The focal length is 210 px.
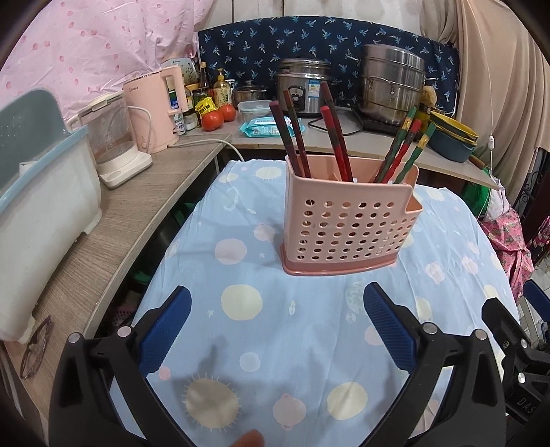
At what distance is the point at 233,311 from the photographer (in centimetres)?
24.3

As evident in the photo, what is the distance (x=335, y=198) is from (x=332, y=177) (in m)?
0.061

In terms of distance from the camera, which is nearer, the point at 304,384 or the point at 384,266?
the point at 304,384

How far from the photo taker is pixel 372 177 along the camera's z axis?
25.6 centimetres

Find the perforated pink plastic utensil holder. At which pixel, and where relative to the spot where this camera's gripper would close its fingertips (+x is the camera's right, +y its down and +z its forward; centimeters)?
(347, 224), offset (8.0, -3.4, 9.4)

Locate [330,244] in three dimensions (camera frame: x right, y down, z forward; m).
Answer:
(0.065, 0.025, 0.246)

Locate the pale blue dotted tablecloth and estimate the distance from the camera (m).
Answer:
[241,275], 0.280 m

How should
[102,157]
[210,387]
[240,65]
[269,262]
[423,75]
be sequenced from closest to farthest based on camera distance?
[210,387]
[269,262]
[102,157]
[423,75]
[240,65]

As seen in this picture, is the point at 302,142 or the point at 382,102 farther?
the point at 382,102

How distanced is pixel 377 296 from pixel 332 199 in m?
0.124

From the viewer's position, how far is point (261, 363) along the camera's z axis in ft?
0.641

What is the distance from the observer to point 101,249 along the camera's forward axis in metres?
0.254

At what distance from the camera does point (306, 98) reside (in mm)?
724

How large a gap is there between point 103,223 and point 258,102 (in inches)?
28.58

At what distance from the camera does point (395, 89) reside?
0.552 meters

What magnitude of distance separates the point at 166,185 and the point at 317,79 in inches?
27.04

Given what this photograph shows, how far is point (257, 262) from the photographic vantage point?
0.296 meters

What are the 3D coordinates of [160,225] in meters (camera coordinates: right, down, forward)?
(-0.234, 0.005, 0.384)

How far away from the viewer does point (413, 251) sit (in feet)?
1.007
